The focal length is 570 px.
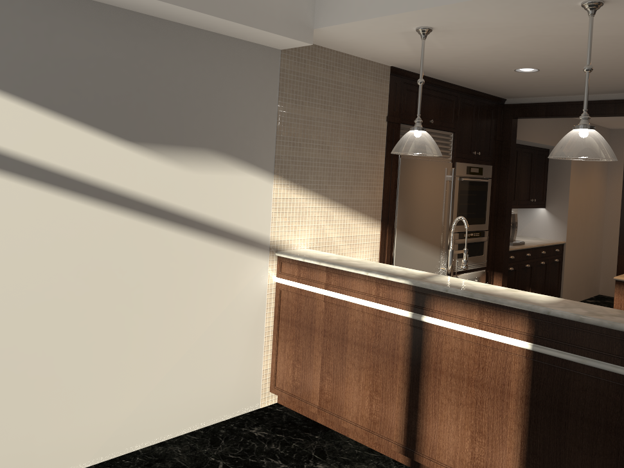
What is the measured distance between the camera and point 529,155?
293 inches

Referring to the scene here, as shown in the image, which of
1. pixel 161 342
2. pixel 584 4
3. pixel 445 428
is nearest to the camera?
pixel 584 4

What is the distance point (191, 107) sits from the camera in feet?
11.0

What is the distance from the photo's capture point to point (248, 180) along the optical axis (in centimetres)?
374

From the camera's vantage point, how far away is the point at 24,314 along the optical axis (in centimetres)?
284

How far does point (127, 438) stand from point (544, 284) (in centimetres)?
583

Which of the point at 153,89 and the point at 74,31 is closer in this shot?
the point at 74,31

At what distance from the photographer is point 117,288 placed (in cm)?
318

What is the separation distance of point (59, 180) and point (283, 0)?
1680 millimetres

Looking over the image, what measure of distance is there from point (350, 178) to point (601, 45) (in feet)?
6.46

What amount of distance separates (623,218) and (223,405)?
13.5ft

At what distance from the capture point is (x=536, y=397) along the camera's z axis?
279 centimetres

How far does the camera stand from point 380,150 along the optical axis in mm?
4716

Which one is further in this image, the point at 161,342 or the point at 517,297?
the point at 161,342

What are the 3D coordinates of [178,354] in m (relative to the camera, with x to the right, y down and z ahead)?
(-0.81, 0.73, 3.53)

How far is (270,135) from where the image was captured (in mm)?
3836

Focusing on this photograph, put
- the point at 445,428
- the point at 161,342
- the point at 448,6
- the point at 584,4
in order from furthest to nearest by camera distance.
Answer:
the point at 161,342 > the point at 445,428 > the point at 448,6 > the point at 584,4

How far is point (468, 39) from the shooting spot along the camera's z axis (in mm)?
3623

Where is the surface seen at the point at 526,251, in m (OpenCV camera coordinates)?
(2.61, 0.20, 6.96)

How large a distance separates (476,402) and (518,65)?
105 inches

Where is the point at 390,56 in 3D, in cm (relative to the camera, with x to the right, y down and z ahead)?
(61, -137, 428)

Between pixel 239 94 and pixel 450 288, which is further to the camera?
pixel 239 94

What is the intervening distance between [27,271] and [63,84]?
948 mm
